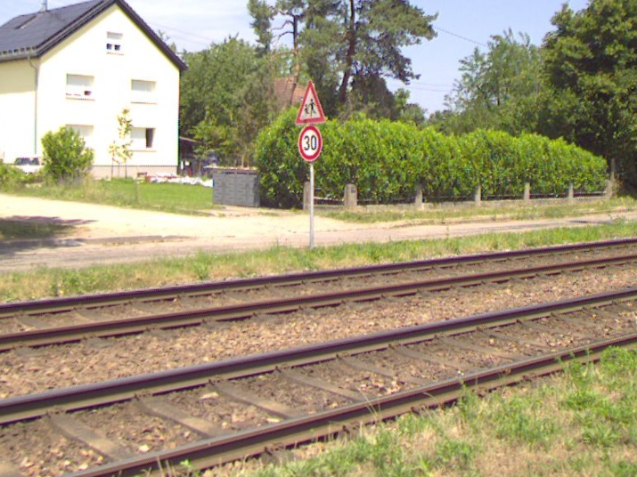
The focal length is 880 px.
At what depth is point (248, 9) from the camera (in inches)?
2241

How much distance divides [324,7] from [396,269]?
141ft

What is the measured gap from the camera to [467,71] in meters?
77.9

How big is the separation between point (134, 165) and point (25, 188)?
1966cm

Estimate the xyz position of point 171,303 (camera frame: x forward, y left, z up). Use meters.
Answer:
(10.78, 1.80, -0.77)

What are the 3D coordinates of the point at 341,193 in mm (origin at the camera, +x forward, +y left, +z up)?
(27326, -700, 1341)

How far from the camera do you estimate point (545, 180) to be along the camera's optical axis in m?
34.2

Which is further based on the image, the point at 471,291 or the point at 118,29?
the point at 118,29

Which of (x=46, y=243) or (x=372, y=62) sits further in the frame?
(x=372, y=62)

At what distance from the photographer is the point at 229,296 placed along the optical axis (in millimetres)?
11397

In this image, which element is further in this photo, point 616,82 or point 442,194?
point 616,82

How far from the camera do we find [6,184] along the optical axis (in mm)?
35602

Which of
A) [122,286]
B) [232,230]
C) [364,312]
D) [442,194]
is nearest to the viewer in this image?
[364,312]

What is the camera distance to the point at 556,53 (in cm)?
3869

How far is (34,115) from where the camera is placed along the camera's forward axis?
1953 inches

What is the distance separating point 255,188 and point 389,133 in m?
4.80

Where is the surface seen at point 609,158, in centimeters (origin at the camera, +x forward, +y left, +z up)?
(3729, -1202, 323)

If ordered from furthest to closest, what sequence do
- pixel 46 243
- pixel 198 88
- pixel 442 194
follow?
pixel 198 88, pixel 442 194, pixel 46 243

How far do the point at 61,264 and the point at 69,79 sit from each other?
39146mm

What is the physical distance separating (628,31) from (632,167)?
5.83m

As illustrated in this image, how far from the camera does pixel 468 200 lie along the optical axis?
30948 mm

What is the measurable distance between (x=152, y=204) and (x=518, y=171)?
43.6 ft

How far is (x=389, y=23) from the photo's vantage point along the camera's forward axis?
50.5 m
